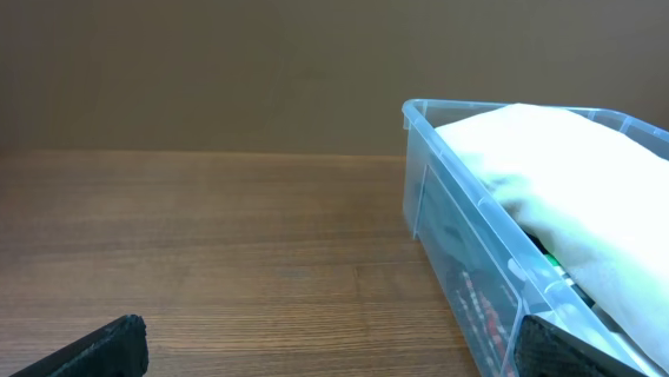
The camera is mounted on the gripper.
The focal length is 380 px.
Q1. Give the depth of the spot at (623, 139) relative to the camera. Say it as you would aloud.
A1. thirty-five centimetres

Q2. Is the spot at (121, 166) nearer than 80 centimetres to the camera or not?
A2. yes

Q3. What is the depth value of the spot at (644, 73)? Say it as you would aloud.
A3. sixty-one centimetres

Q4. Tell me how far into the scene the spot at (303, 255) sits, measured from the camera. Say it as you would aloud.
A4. forty centimetres

